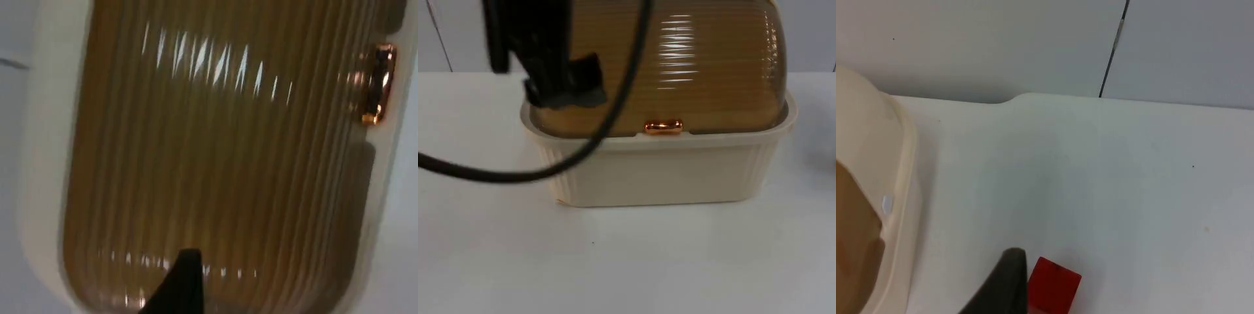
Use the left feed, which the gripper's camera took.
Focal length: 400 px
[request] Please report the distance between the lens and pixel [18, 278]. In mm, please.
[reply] about 517 mm
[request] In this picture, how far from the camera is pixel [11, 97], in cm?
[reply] about 45.4 cm
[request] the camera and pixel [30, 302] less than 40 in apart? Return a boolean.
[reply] true
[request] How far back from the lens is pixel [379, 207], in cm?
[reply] about 35.3 cm
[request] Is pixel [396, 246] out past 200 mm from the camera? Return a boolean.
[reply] true
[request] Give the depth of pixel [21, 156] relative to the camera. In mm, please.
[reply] about 482 mm
